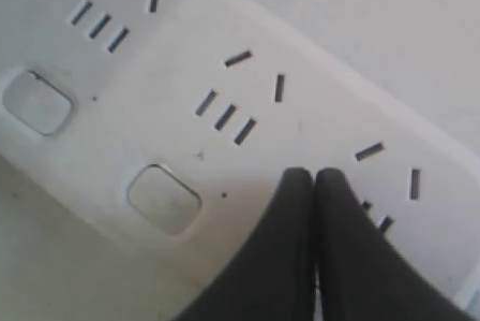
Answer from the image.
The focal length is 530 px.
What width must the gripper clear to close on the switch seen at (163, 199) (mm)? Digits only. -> 13
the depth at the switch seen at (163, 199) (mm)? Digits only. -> 135
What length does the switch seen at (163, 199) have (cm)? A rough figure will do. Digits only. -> 2
